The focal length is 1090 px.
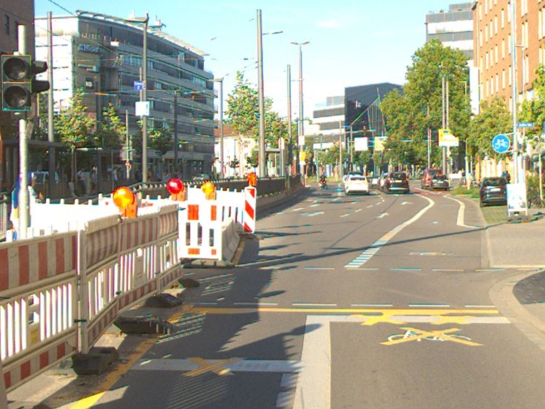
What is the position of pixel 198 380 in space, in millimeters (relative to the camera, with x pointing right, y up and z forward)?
(-544, -1250, 8278)

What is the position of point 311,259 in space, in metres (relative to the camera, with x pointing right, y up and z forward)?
(0.73, -0.95, 20.26)

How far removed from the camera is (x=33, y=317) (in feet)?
24.6

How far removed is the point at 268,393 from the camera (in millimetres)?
7781

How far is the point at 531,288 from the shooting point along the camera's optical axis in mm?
14490

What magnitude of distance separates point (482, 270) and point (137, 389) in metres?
10.9

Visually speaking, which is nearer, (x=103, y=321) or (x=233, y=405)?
(x=233, y=405)

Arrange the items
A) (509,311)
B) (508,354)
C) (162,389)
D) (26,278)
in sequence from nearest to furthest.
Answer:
(26,278), (162,389), (508,354), (509,311)

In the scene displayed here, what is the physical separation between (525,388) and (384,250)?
14.6 meters

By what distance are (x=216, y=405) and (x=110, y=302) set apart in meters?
2.88

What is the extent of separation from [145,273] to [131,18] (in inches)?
573

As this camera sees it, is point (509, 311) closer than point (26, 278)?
No

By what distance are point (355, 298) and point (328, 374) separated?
5.25 meters

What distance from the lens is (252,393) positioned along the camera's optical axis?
775 centimetres

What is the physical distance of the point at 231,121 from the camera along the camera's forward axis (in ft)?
175

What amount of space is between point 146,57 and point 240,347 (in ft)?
55.0

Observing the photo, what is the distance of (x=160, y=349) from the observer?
31.8ft

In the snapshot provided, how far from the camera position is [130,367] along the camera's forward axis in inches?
348

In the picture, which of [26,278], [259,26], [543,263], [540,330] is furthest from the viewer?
[259,26]

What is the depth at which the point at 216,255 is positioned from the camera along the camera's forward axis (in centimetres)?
1866

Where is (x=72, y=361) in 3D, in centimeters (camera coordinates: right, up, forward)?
(-153, -115, 857)

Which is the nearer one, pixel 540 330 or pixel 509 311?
pixel 540 330

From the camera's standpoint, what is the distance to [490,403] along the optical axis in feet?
24.2
